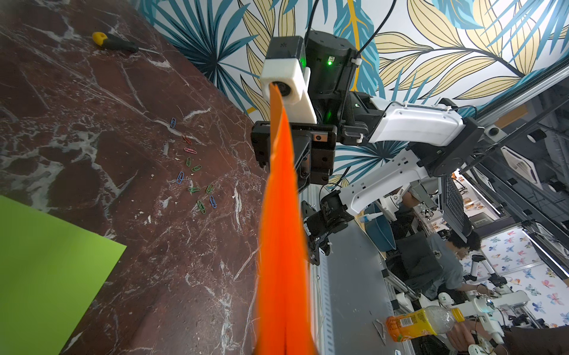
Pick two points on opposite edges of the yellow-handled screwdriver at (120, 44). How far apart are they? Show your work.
Physical span ≈ 15.3 cm
Endpoints: (92, 38), (157, 52)
Span in the image = √((157 − 92)² + (52 − 38)²) = 66 px
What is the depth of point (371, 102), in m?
0.329
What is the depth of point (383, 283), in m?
0.805
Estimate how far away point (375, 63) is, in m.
0.626
